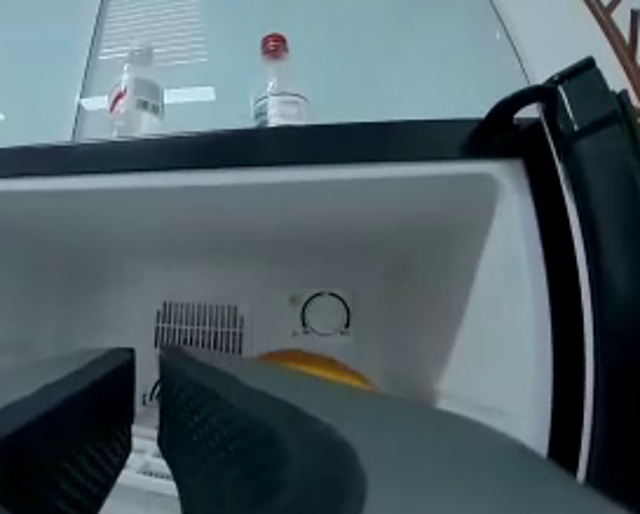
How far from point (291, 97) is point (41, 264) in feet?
1.031

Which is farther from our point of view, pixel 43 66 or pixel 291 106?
pixel 43 66

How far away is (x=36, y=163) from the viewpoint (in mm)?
143

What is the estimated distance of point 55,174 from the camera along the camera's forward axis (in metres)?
0.144

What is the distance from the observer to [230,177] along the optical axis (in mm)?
156

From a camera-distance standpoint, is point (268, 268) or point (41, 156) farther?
point (268, 268)

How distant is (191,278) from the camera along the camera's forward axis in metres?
0.344

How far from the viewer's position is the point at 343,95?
734 mm

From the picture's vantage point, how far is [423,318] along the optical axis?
0.879 feet

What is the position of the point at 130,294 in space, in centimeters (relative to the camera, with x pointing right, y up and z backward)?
(-18.8, -4.6, -33.3)

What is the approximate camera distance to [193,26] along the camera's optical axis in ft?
2.346

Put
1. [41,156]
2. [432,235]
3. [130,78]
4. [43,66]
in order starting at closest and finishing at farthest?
[41,156], [432,235], [130,78], [43,66]

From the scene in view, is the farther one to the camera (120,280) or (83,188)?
(120,280)

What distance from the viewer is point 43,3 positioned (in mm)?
670

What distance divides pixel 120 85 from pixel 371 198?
0.289 metres

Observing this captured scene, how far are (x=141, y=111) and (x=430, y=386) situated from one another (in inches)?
13.29

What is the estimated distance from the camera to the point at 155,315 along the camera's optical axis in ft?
1.096

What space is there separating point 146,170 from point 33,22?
1103 millimetres

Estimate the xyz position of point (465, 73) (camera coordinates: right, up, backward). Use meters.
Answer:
(0.353, 0.380, -0.780)

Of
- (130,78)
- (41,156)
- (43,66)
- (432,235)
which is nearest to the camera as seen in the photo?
(41,156)

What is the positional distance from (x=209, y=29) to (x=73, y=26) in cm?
41.9

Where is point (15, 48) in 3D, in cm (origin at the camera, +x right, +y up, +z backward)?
(-84.4, 60.3, -64.0)

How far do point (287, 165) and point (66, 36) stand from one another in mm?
988
